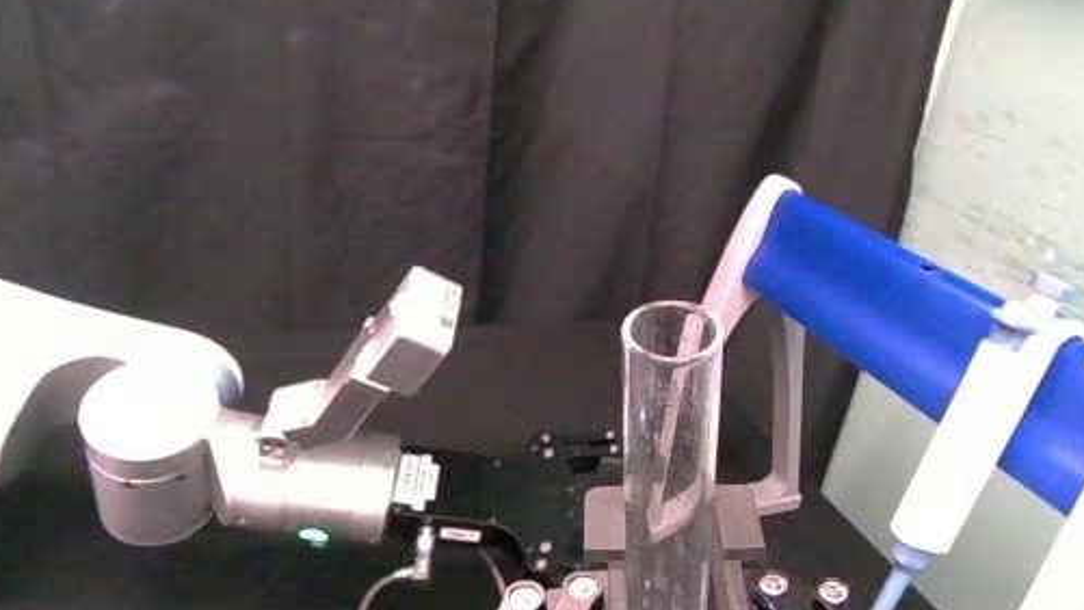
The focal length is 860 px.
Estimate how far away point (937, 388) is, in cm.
43.3
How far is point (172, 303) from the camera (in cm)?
81.4
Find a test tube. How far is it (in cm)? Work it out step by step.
Position in the image: (673, 340)
Edges: (624, 494), (712, 494)
Apparent size = 712 - 624 = 88 px
True size ≈ 1.4 cm
Distance = focal length * true size / apparent size = 860 * 1.4 / 88 = 13.7 cm
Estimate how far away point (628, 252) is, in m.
0.951
